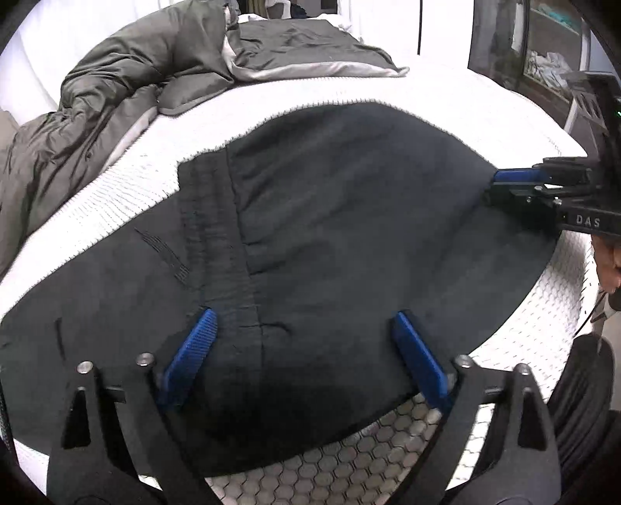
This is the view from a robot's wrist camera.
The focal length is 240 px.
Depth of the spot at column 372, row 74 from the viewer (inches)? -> 19.4 in.
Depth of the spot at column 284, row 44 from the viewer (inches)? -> 23.5 in.
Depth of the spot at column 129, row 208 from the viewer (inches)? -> 10.3 in.
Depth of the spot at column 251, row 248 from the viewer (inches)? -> 6.7 in.
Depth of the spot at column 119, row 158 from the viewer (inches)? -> 15.0 in.
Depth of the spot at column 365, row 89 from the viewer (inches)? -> 17.9 in.
